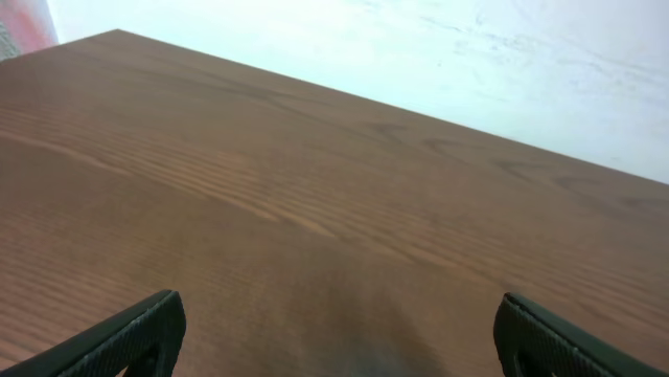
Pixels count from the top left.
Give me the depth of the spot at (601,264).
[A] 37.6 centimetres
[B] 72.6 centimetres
[A] 37.6 centimetres
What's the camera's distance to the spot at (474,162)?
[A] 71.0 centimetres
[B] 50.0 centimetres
[B] 50.0 centimetres
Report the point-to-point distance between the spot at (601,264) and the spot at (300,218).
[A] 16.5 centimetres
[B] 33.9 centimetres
[B] 33.9 centimetres
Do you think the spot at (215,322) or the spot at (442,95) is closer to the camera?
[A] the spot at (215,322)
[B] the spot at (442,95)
[A] the spot at (215,322)
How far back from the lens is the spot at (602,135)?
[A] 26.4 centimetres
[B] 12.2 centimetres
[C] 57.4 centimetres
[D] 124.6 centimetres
[C] 57.4 centimetres
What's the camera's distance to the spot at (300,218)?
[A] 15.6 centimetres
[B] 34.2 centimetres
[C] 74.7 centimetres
[B] 34.2 centimetres
